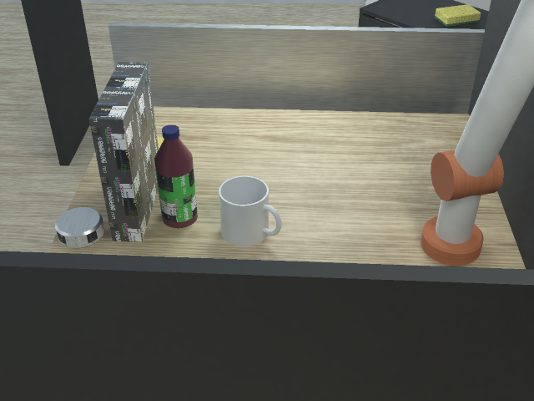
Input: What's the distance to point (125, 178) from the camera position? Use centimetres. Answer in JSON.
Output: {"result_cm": 112.7}
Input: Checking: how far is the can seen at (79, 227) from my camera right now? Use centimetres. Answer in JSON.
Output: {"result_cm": 119.4}
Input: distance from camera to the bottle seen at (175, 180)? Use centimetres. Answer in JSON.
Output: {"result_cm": 117.9}
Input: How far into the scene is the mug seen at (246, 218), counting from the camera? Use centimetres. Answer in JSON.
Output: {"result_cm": 116.5}
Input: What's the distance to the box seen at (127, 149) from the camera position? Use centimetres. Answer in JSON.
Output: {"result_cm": 109.1}
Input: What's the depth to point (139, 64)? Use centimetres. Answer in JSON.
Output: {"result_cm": 120.9}
